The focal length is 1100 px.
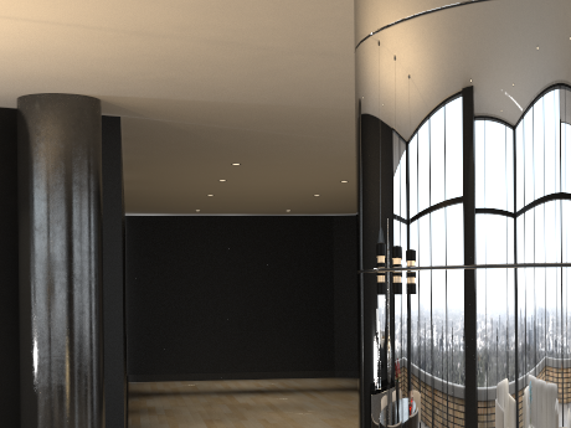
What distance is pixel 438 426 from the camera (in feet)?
8.18

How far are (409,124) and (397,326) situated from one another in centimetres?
48

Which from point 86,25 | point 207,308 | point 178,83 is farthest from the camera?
point 207,308

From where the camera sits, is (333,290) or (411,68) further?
(333,290)

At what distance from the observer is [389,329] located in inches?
105

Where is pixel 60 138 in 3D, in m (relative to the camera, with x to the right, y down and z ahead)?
(-1.45, -0.48, 7.13)

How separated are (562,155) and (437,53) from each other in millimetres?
382

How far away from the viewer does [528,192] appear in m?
2.40

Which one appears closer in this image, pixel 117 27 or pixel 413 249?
pixel 413 249

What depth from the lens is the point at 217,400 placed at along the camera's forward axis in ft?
47.9

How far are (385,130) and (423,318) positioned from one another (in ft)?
1.57

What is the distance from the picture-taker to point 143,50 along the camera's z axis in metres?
5.94

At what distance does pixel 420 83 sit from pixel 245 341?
15.7 meters

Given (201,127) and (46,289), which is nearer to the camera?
(46,289)

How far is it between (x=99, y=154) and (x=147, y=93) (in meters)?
0.53

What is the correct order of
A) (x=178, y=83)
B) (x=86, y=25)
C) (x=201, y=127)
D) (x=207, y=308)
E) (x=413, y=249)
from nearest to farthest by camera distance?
(x=413, y=249), (x=86, y=25), (x=178, y=83), (x=201, y=127), (x=207, y=308)

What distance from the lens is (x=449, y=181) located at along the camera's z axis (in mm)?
2506

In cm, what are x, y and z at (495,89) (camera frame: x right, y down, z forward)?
(47, -27, 245)

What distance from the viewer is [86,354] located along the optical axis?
710 centimetres

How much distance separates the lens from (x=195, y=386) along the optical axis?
1683 centimetres

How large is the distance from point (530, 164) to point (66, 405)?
5.17 meters

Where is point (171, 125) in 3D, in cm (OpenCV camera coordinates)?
(-88, -68, 857)

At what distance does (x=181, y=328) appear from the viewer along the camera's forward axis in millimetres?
17946
